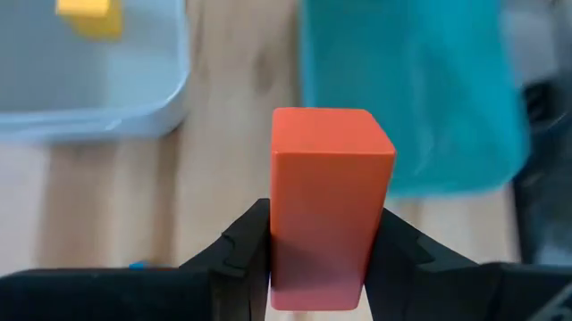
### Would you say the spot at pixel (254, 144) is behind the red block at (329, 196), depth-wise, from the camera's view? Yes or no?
yes

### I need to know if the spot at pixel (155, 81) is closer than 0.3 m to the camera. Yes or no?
yes

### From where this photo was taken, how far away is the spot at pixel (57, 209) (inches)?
7.8 in

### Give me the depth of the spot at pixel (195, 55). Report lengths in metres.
0.231 m

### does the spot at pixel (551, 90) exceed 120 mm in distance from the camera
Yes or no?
yes

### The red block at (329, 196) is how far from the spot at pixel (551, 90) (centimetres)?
31.9 cm

